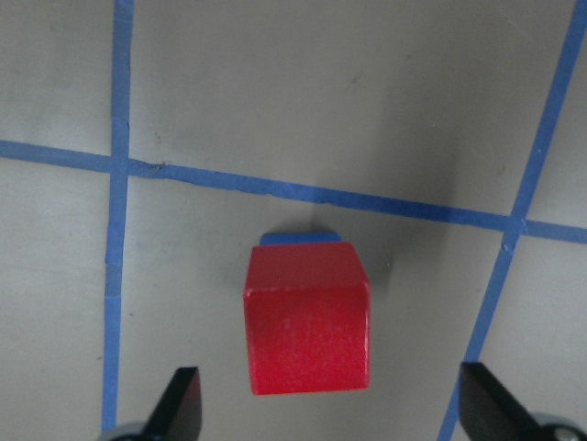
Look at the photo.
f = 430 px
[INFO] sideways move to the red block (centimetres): left: 0.7
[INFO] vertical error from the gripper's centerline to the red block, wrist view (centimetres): up: 2.9
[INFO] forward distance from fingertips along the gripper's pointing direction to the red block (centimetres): 0.9
